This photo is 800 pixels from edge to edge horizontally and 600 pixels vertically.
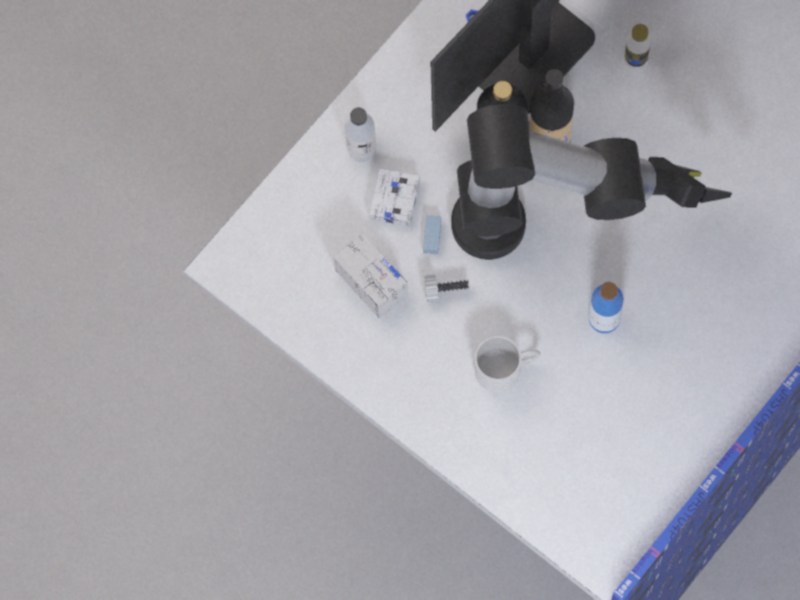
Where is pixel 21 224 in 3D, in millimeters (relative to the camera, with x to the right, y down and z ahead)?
(-802, -160, 5877)

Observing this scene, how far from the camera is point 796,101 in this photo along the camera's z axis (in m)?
4.993

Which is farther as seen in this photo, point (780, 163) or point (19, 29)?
point (19, 29)

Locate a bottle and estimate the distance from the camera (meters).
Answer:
(552,108), 4.764 meters

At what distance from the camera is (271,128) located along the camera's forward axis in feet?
19.460

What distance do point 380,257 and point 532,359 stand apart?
319mm

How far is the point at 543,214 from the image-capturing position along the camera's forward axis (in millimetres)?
4938

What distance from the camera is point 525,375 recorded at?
4847mm

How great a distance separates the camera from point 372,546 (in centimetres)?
564.7

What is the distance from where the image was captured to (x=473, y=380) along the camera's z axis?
4846 mm

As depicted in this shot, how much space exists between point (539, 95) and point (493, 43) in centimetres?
12.7

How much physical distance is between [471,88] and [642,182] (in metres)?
0.413

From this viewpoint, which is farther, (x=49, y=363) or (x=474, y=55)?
(x=49, y=363)

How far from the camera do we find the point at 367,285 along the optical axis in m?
4.824

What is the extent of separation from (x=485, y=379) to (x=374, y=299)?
0.783 feet

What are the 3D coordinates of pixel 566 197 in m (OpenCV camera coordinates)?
(0.297, -0.183, 4.946)

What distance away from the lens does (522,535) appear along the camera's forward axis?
4.760 meters
